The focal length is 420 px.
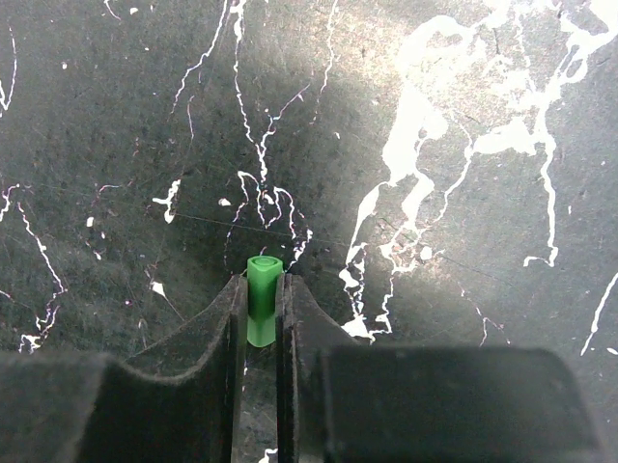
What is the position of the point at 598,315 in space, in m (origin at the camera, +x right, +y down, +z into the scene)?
(0.103, 0.030, 0.153)

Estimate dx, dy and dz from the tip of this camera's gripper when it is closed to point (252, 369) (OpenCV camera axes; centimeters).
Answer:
(-0.6, 3.6, 1.5)

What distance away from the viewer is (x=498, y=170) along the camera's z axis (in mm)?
139

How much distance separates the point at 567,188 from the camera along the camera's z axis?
5.50 inches

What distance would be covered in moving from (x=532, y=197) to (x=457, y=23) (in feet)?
0.197

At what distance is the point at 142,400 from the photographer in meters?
0.039

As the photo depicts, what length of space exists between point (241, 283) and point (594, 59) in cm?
12.6

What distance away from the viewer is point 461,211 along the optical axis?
14.3 cm

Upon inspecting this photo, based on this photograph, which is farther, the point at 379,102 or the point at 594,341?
the point at 594,341

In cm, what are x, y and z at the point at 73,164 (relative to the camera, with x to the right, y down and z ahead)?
(-8.2, -2.3, 14.0)

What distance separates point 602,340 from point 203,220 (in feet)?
0.492

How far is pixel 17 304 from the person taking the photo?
0.514 ft

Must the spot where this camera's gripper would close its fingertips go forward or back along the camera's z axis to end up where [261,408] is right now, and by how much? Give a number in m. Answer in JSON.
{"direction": "forward", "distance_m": 0.020}

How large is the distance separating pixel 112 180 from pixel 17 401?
12.4 centimetres

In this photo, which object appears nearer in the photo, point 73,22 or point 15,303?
point 73,22

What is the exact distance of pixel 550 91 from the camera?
131 mm

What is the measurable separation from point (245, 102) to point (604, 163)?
4.57 inches

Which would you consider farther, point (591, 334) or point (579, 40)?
point (591, 334)

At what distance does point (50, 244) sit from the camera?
0.149 m

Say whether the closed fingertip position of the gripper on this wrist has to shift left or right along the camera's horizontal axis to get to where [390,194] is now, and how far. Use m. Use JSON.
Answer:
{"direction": "right", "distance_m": 0.043}

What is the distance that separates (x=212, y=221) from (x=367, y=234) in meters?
0.054

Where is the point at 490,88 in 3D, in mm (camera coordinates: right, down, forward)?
(55, -44, 131)

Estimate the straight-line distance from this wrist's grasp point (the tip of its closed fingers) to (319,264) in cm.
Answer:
2.1

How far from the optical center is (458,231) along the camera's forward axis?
0.145m

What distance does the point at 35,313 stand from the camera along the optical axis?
0.158 m
